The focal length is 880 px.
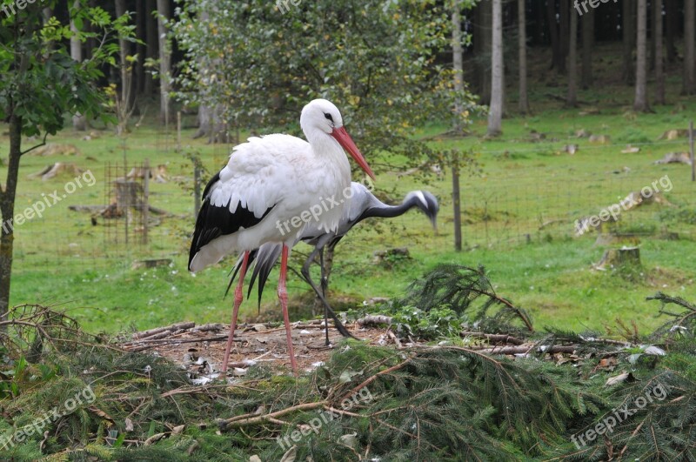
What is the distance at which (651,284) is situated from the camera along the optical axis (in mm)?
11227

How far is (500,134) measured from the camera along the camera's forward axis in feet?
91.6

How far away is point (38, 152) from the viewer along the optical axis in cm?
2648

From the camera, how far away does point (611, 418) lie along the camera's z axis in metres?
4.80

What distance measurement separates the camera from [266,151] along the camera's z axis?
6.04 m

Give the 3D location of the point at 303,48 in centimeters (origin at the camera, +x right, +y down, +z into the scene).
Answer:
(-48, -197, 952)

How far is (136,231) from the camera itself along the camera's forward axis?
51.5ft

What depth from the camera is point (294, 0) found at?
939 centimetres

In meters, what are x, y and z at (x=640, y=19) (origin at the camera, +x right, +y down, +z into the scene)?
(9.37, -6.76, 28.23)

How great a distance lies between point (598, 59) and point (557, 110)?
1213 cm

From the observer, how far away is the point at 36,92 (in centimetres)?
667

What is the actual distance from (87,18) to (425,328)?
3.68 metres

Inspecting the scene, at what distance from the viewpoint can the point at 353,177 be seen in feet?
31.9

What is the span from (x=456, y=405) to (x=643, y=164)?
689 inches

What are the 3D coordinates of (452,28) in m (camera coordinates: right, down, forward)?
(1.22, -2.36, 10.26)

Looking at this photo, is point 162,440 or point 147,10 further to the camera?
point 147,10

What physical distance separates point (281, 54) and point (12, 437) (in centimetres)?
629

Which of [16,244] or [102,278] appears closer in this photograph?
[102,278]

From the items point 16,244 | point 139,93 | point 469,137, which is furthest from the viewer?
point 139,93

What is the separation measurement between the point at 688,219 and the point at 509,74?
1074 inches

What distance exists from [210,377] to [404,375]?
138 centimetres

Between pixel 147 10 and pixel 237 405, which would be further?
pixel 147 10

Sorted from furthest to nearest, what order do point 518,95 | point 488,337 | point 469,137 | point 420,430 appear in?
1. point 518,95
2. point 469,137
3. point 488,337
4. point 420,430
